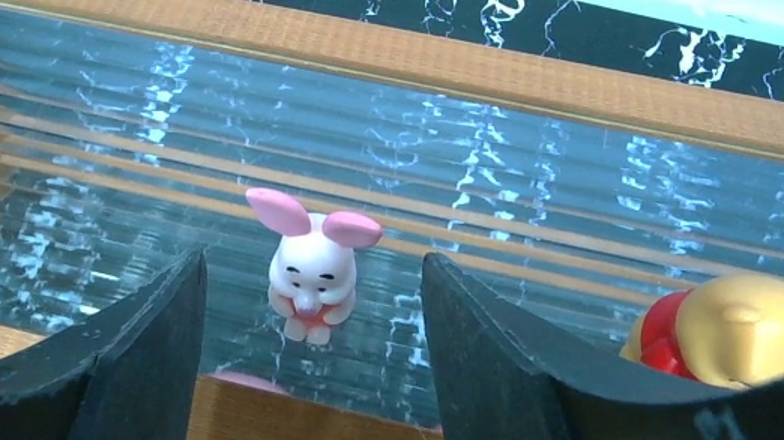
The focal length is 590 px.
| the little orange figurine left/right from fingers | Right by 85 millimetres. |
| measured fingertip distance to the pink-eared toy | 15 millimetres. |
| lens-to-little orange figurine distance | 120 millimetres. |
